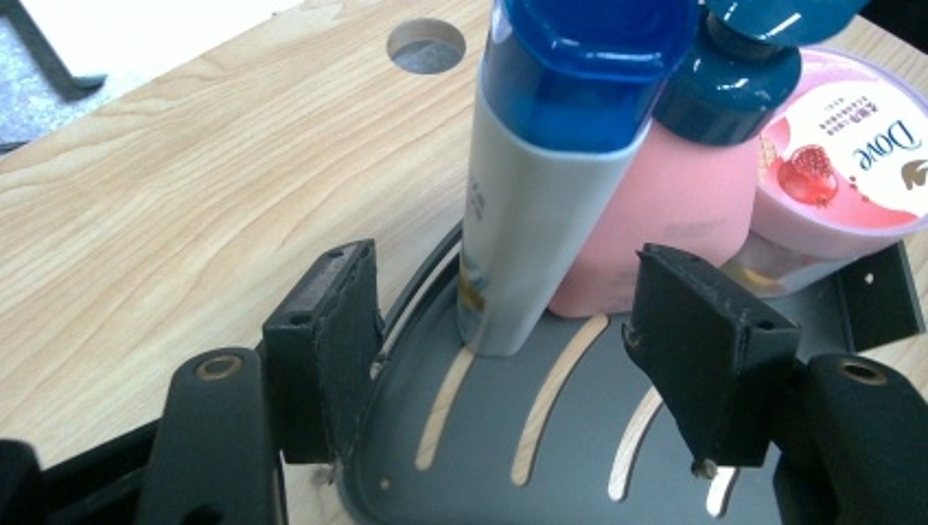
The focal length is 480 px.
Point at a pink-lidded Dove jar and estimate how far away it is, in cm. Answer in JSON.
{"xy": [841, 173], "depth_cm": 18.3}
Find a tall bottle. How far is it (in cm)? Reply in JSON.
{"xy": [681, 202], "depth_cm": 14.5}
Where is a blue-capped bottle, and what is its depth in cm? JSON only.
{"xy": [581, 57], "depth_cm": 7.8}
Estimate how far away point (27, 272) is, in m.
0.227
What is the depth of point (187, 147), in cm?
26.1
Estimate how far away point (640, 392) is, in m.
0.214
